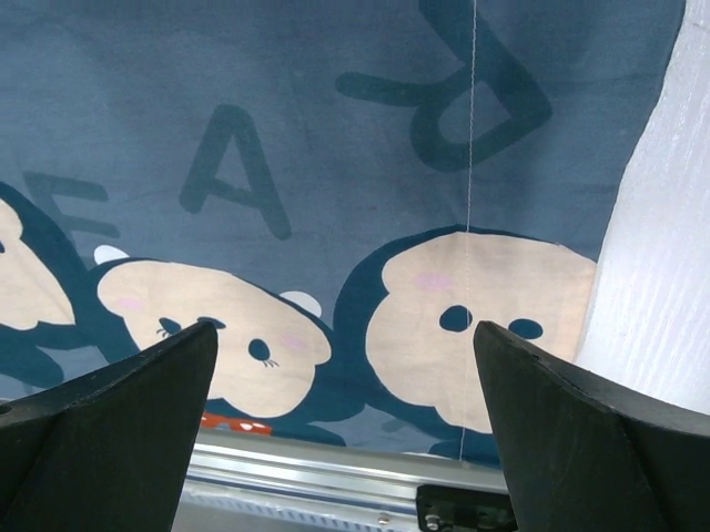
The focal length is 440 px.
| the point at (660,103) compared to the point at (635,247), nearer | the point at (660,103) |
| the blue cartoon mat @ (334,166) compared to the point at (489,60), nearer | the point at (489,60) |
| the point at (324,318) compared to the point at (696,218), nearer | the point at (696,218) |
| estimated depth of the point at (452,136) | 14.9 centimeters |
| the point at (320,142) camera distance | 16.0 centimeters |
